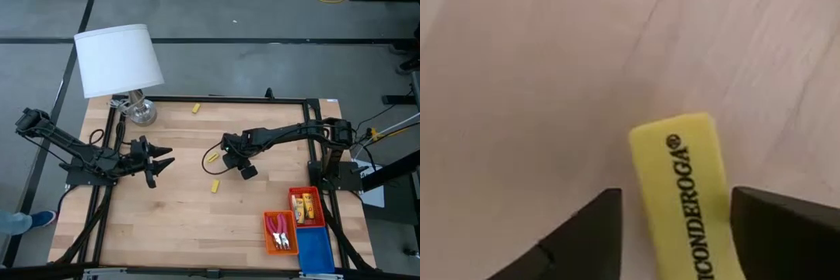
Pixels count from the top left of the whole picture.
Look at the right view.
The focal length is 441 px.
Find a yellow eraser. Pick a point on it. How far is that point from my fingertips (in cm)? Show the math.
Where the fingertips would meet: at (683, 209), depth ≈ 10.9 cm
Yellow eraser: at (685, 212), depth ≈ 10.7 cm
Ahead = object depth - fingertip depth = 10.7 - 10.9 = -0.2 cm
Right of the fingertips ≈ 0.0 cm
Down from the fingertips ≈ 0.1 cm
Total distance = √(ahead² + right² + down²) = √((-0.2)² + 0.0² + 0.1²) = 0.2 cm
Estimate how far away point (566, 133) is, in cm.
10.9
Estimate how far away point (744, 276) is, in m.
0.10
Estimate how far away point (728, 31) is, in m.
0.11
